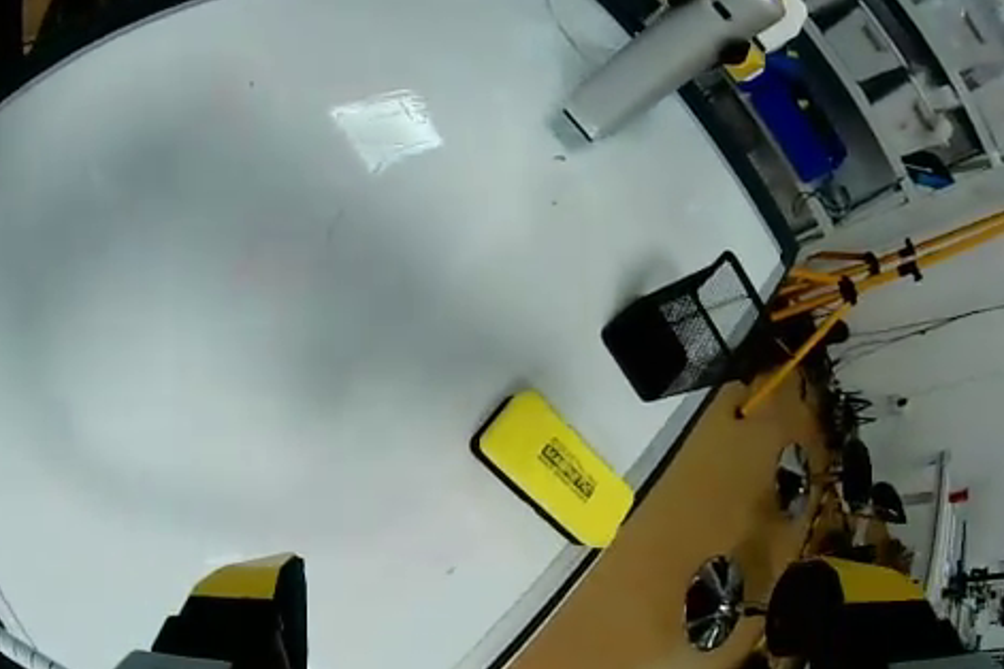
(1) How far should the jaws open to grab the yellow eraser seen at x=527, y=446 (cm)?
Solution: Somewhere near 5.3 centimetres.
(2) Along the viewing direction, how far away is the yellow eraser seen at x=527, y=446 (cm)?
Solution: Its depth is about 26.3 centimetres.
